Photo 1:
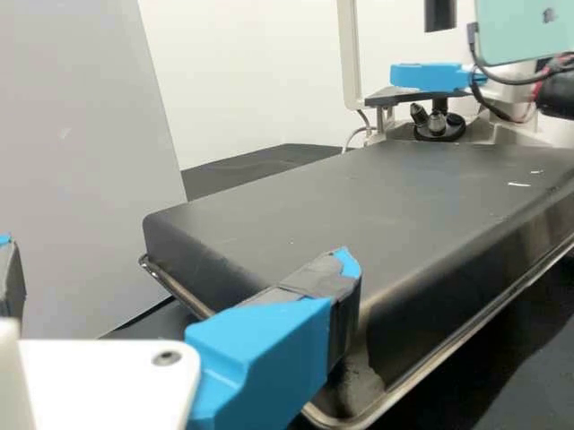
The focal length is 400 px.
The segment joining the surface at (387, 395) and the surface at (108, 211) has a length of 12 inches.
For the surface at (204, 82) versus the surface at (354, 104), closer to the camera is the surface at (354, 104).
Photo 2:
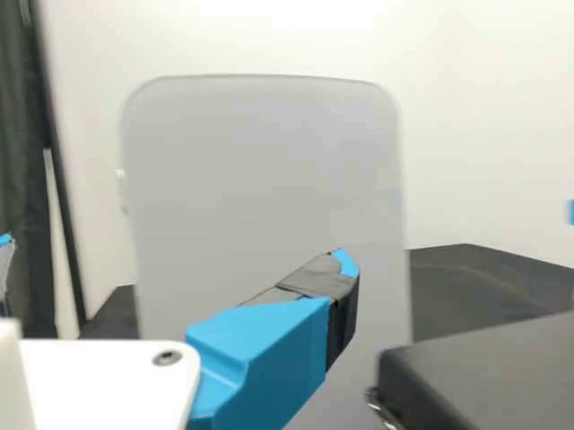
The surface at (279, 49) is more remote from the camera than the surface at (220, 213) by 28 inches.
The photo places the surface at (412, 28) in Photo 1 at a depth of 35 inches.
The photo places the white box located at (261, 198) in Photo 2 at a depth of 12 inches.
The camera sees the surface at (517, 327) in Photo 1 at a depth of 11 inches.
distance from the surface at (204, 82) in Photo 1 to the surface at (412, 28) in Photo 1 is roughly 22 inches
